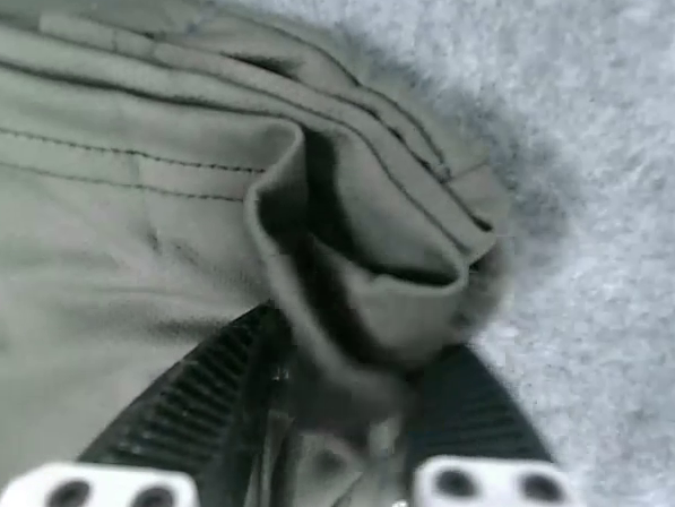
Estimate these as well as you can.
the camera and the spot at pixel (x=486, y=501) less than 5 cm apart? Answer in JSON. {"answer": false}
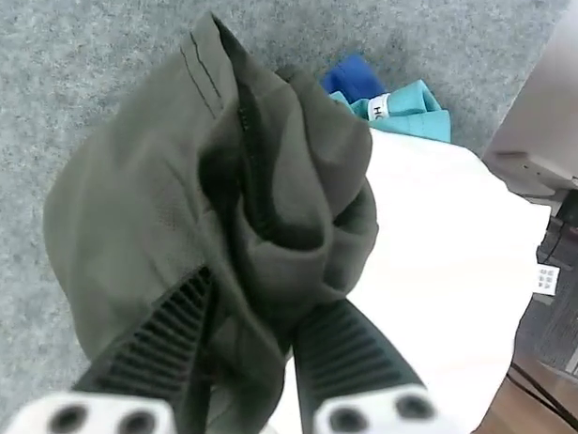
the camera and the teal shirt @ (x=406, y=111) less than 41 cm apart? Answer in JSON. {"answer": true}
